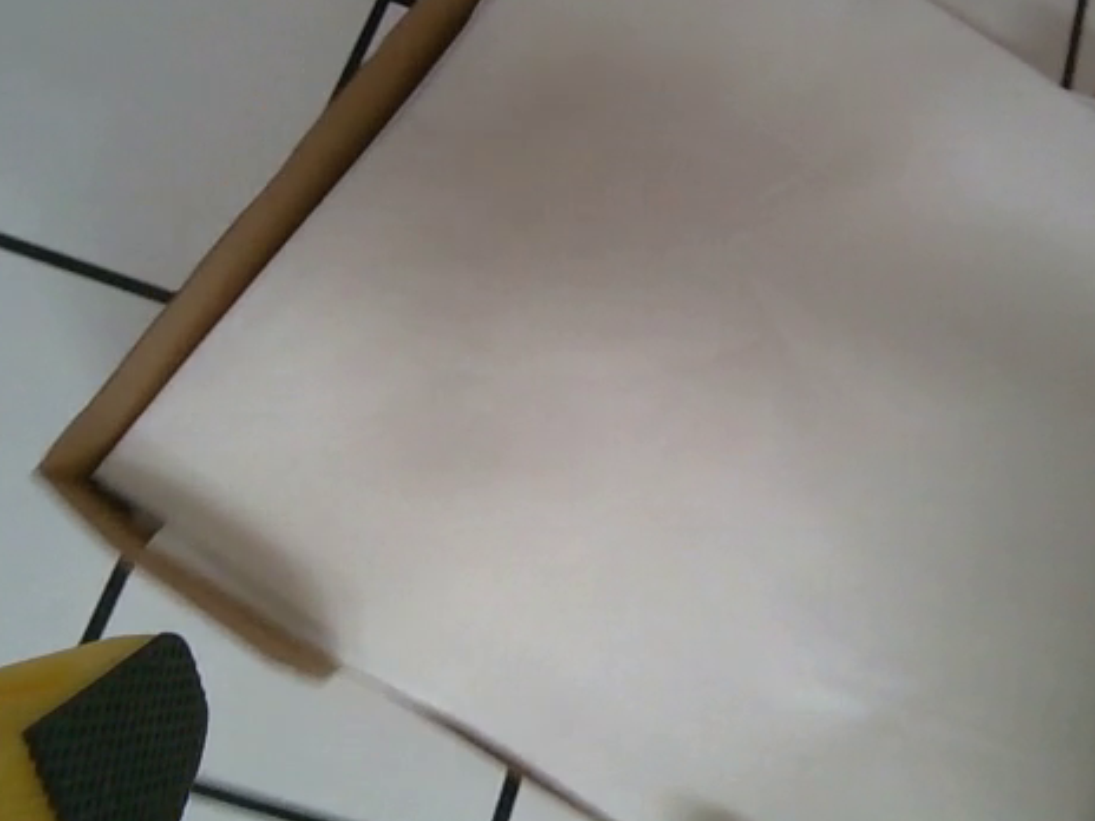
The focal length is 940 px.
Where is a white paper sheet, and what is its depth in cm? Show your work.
Pixel: (730, 409)
Edges: (543, 767), (998, 50)
Size in the image = sqrt((998 - 543)**2 + (767 - 50)**2) = 849 px
Real size ~ 19.6 cm
Depth = focal length * real size / size in the image = 940 * 19.6 / 849 = 21.7 cm
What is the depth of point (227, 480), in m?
0.179
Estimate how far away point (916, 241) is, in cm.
21.6
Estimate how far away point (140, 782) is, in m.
0.085
